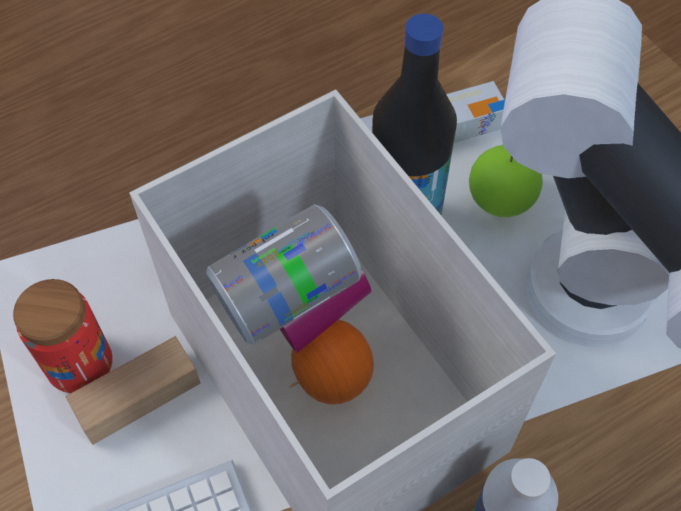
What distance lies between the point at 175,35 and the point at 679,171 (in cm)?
152.2

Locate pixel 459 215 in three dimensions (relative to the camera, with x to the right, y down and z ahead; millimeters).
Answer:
(128, -43, 1020)

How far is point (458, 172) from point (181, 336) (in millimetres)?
353

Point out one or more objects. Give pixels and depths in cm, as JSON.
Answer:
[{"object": "can", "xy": [284, 273], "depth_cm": 74.4}, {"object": "jar", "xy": [62, 334], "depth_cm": 81.6}]

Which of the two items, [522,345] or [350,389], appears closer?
[522,345]

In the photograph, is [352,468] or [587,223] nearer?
[587,223]

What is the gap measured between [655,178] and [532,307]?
0.293 meters

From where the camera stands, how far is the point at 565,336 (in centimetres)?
93.5

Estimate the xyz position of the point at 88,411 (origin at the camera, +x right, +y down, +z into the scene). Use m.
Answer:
(-0.232, 0.143, 0.869)

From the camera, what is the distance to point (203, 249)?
889mm

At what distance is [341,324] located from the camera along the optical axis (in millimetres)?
872

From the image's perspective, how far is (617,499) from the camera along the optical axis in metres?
0.863

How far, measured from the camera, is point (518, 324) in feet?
2.356

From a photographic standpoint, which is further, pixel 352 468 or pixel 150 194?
pixel 352 468

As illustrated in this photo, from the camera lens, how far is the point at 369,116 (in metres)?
1.043

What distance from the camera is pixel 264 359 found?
0.931 m

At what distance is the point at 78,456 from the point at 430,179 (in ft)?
1.370

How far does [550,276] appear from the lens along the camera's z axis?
942mm
